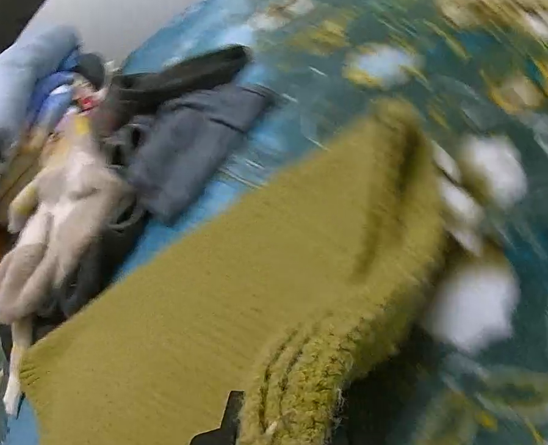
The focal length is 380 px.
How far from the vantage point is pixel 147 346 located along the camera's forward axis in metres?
0.24

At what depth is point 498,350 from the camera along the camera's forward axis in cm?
14.2

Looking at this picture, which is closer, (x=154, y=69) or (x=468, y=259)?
(x=468, y=259)

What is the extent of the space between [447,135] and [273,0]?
0.63 meters

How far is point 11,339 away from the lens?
19.53 inches

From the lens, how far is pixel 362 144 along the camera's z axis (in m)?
0.19

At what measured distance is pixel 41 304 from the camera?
16.93 inches

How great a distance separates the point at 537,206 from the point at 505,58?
15.2 centimetres

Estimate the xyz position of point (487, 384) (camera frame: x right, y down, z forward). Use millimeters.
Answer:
(96, 67, 136)

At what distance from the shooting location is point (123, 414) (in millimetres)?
223

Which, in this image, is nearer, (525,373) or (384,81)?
(525,373)

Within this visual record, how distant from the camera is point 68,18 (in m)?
1.49

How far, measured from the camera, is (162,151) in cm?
40.4

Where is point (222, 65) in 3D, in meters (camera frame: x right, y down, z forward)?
(-0.072, -0.227, 0.505)

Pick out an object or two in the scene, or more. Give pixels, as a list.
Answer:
- sweater (288,422)

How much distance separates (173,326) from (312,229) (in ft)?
0.37

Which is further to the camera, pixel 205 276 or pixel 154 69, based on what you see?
pixel 154 69

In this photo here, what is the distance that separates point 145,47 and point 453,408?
1.62 m
